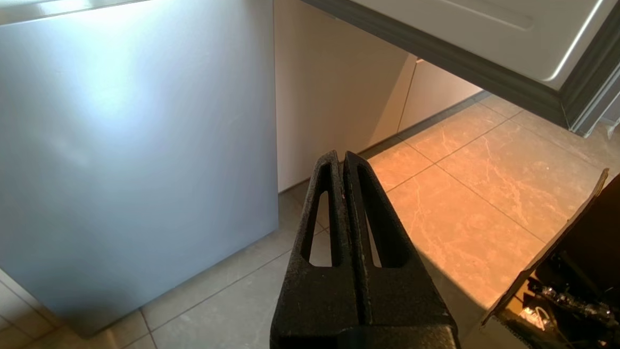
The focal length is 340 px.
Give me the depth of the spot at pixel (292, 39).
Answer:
roughly 79.6 centimeters
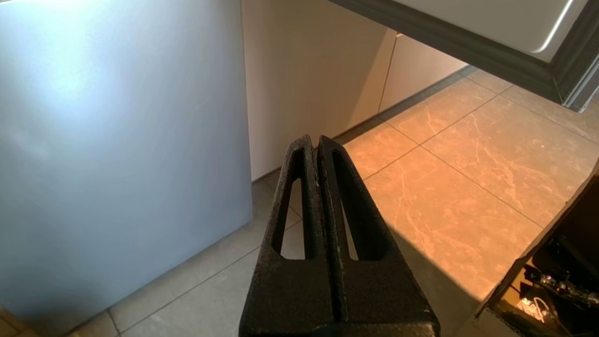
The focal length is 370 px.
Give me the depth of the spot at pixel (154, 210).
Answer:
roughly 84.3 centimeters
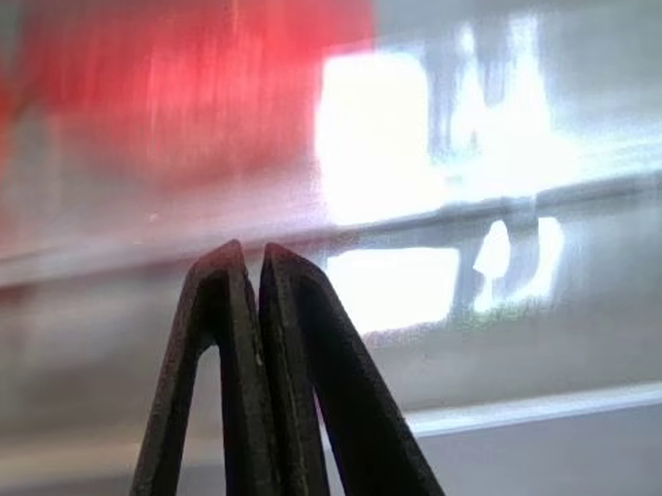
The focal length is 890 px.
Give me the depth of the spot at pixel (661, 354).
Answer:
roughly 27.6 centimeters
